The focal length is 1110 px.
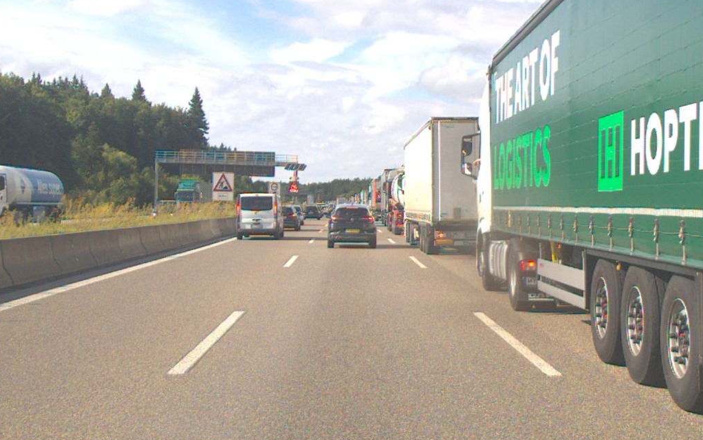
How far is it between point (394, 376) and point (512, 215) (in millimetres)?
7239

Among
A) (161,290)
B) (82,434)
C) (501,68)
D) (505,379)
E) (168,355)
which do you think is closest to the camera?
(82,434)

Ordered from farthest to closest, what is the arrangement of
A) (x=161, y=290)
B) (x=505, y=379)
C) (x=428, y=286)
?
1. (x=428, y=286)
2. (x=161, y=290)
3. (x=505, y=379)

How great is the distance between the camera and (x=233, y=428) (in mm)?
7794

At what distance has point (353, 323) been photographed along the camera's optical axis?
14778 mm

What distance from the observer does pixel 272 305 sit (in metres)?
17.5

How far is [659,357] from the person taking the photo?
9.25 metres

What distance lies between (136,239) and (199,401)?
85.0 feet

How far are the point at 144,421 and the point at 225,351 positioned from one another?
3.74 meters

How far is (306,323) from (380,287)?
6879 millimetres

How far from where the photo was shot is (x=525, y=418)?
817 centimetres

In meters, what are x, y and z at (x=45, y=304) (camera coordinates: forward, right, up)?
(17.34, -4.74, -1.25)

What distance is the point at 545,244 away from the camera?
1463cm

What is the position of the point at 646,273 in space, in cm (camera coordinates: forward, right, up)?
(959, 257, -44)

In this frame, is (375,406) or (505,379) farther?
(505,379)

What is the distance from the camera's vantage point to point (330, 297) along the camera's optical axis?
62.0 feet

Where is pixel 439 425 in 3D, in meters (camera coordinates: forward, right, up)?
(7.93, 0.63, -1.39)

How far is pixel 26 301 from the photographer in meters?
17.8

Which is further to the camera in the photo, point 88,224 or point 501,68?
point 88,224

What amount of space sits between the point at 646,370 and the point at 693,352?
3.36 feet

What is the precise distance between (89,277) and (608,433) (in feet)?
58.4

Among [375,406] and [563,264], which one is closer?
[375,406]

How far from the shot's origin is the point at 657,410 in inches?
333
